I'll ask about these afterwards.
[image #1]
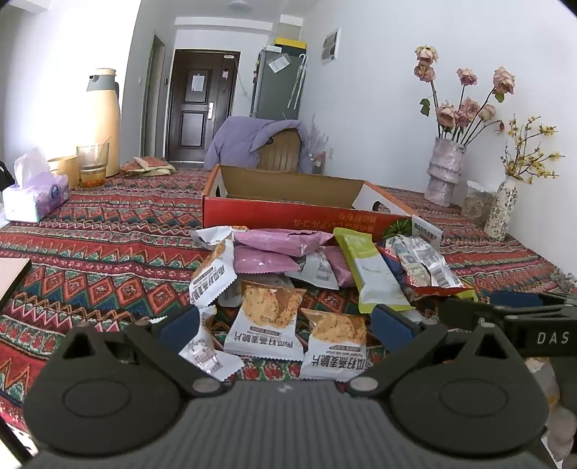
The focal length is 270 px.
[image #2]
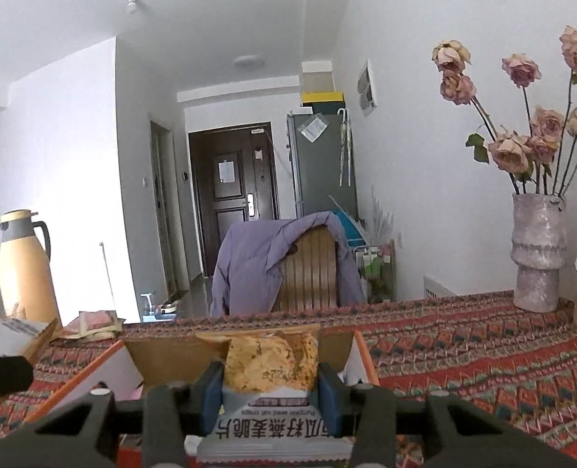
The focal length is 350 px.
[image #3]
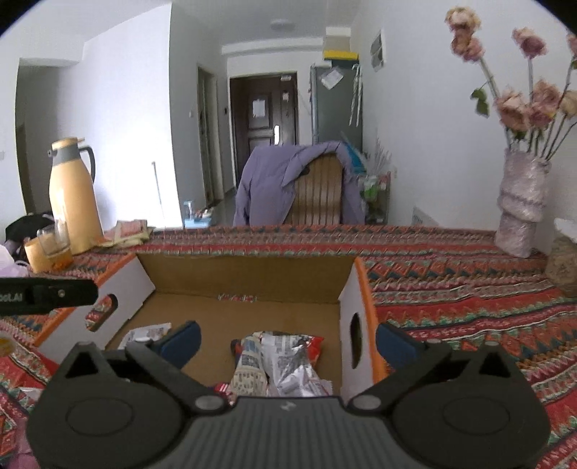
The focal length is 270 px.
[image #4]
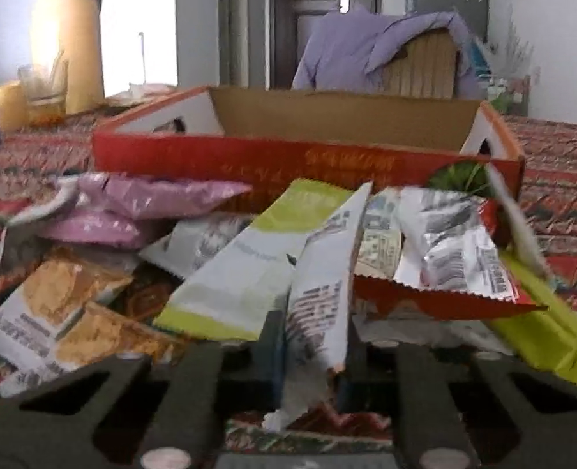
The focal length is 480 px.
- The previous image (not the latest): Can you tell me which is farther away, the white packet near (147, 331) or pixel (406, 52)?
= pixel (406, 52)
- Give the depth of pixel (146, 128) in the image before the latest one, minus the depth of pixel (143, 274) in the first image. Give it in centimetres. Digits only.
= 201.9
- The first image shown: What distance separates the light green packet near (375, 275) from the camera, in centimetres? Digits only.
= 27.0
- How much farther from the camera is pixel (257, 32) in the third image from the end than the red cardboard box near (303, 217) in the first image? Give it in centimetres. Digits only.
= 269.8
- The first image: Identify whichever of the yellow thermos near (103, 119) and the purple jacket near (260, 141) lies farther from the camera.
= purple jacket
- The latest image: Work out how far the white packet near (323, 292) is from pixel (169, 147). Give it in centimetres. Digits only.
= 25.7
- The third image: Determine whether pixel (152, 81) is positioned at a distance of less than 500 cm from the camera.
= yes
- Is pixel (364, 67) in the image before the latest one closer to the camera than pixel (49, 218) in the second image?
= yes
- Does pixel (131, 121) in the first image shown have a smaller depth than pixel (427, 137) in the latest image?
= no
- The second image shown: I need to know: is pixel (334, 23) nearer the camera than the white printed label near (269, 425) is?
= no
